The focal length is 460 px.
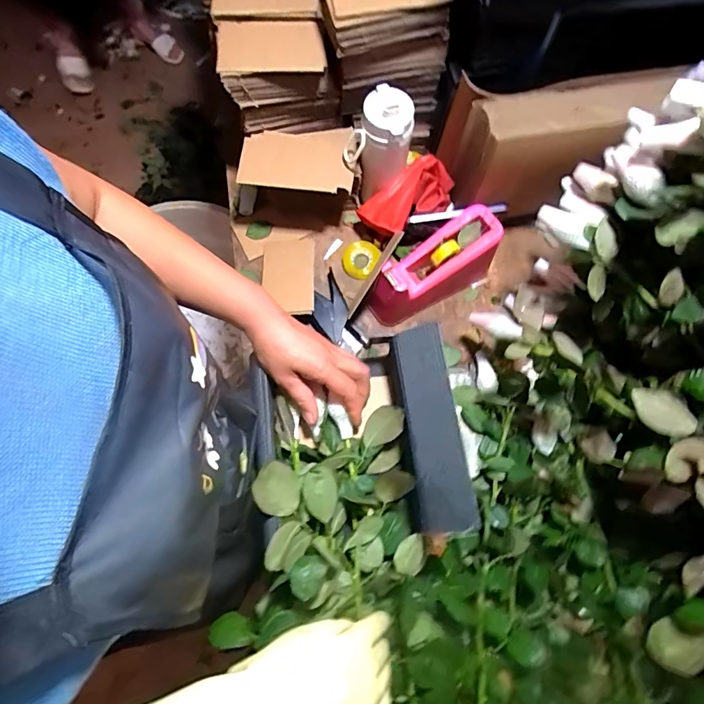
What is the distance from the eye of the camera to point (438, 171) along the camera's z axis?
0.701 metres

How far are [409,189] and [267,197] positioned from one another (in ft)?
0.761

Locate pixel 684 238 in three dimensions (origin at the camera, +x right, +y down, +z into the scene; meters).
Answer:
(0.312, -0.107, 0.429)

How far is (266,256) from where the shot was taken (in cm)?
76.7

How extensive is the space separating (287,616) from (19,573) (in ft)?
1.060

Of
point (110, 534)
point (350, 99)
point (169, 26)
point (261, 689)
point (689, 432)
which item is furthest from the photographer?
point (169, 26)

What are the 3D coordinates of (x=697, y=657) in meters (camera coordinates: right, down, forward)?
(0.376, 0.333, 0.497)

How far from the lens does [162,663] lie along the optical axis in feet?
1.838

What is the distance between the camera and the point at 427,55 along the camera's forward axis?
608mm

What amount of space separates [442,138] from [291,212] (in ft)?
0.918

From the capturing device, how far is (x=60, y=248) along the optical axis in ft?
0.869

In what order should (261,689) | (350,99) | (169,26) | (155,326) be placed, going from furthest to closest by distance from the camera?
(169,26)
(350,99)
(261,689)
(155,326)

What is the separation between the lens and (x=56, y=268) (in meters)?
0.256

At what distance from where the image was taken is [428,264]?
68.9cm

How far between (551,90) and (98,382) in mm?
626

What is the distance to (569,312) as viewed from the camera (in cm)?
64.2

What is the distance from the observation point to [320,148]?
0.684m

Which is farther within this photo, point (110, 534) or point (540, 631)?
point (540, 631)

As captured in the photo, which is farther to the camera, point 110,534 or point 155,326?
point 155,326

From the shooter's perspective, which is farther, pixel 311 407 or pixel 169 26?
pixel 169 26

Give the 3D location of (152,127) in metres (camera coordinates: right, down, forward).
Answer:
(-0.800, -0.904, 1.833)

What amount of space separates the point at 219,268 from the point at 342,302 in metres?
0.255

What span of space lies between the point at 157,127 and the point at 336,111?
1.475 meters
